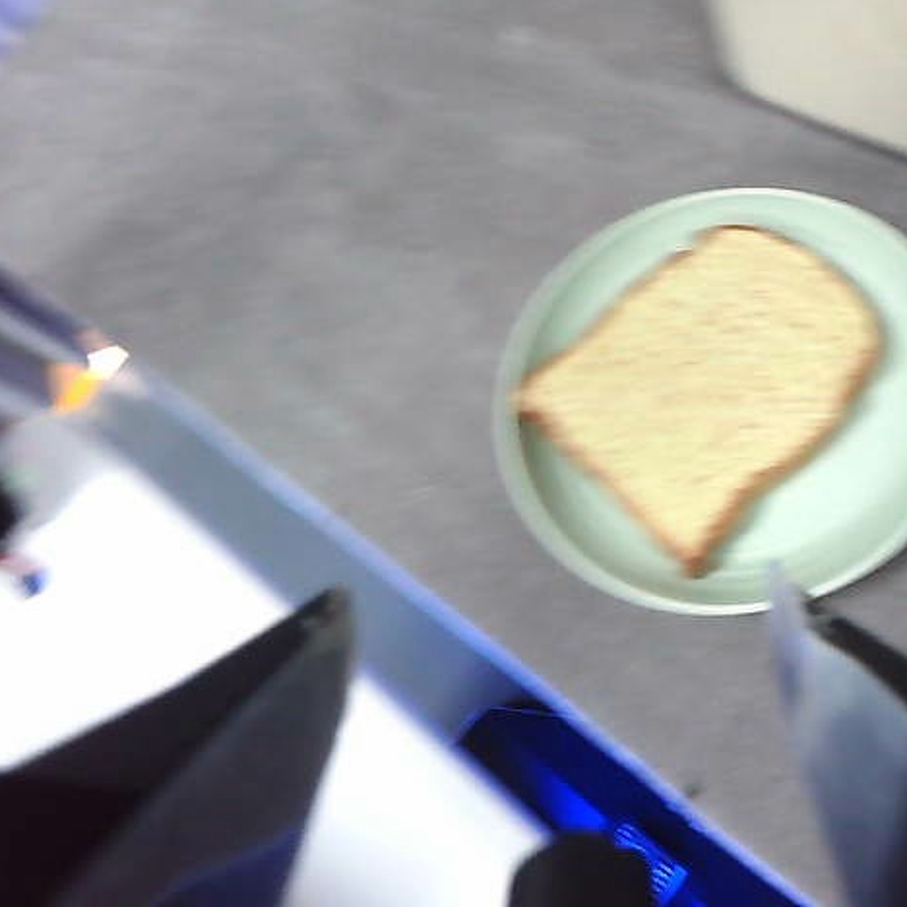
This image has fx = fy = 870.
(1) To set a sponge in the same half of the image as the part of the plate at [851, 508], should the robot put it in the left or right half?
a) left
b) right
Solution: b) right
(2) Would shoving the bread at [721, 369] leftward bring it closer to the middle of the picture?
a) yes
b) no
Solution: a) yes
